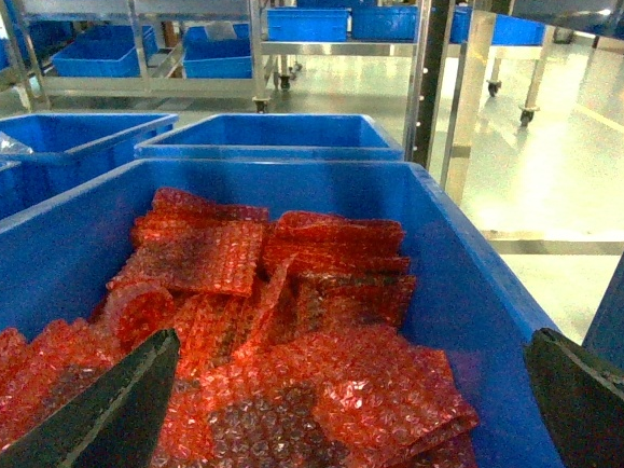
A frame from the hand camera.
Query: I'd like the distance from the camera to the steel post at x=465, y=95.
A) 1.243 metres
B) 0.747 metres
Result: B) 0.747 metres
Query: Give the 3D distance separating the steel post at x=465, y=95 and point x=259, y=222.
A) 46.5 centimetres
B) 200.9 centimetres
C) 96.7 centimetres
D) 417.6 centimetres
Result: A) 46.5 centimetres
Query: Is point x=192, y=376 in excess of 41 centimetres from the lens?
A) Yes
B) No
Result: B) No
